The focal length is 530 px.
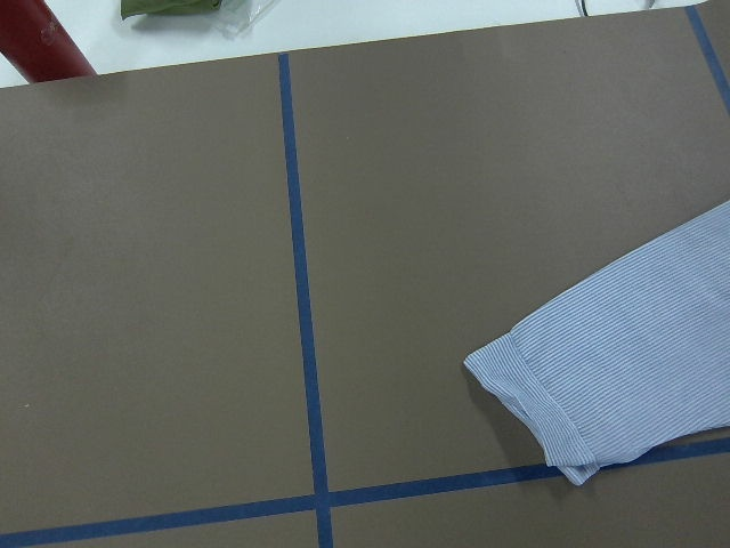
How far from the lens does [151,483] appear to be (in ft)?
1.265

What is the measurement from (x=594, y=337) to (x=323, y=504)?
0.784 ft

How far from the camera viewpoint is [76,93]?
50.1 cm

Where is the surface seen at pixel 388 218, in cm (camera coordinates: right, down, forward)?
(1.9, -5.0, 44.9)

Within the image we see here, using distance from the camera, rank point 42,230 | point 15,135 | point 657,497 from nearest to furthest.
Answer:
point 657,497, point 42,230, point 15,135

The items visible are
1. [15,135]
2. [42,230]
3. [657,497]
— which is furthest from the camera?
[15,135]

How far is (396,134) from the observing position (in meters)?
0.477

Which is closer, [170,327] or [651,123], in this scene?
[170,327]

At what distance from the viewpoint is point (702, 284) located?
0.423 m

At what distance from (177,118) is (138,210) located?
0.097 metres

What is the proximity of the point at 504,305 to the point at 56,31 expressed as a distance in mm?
506

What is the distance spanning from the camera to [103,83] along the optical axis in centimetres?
50.3

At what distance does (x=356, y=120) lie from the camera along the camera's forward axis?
0.482m

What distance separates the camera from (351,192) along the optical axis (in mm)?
458

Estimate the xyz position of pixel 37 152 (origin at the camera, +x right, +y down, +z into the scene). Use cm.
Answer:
(-29.8, -11.3, 48.0)

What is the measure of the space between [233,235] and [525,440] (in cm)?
28.2

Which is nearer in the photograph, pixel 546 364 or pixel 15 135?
pixel 546 364

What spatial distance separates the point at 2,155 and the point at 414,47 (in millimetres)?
394

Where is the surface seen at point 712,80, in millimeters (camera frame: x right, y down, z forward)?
(321, -182, 488)

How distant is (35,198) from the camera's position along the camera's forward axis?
1.525 ft

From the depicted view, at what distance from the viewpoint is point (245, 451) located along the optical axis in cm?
39.1

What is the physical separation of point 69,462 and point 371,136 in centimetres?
35.7

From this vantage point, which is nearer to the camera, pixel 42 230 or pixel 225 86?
pixel 42 230
